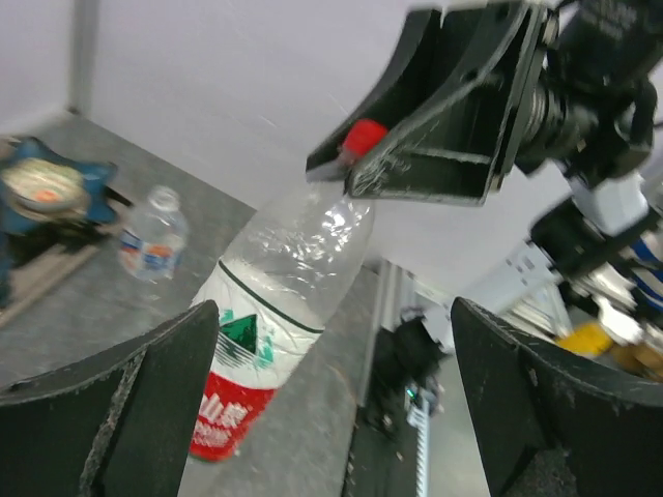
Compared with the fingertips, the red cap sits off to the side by 0.016m to the right.
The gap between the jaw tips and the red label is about 0.083m.
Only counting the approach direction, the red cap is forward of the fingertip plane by 0.093m.
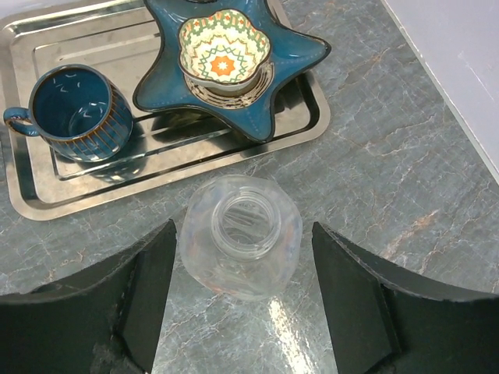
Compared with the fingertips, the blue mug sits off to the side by 0.175m to the left.
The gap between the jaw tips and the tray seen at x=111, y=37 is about 0.344m.
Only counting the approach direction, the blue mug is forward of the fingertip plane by 0.188m.
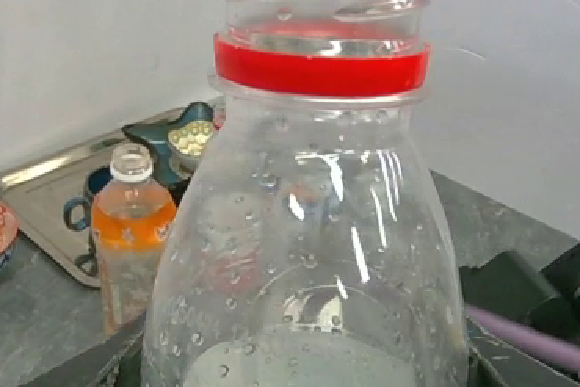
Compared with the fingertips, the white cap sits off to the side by 0.129m to the left.
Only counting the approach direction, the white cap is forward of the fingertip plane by 0.244m.
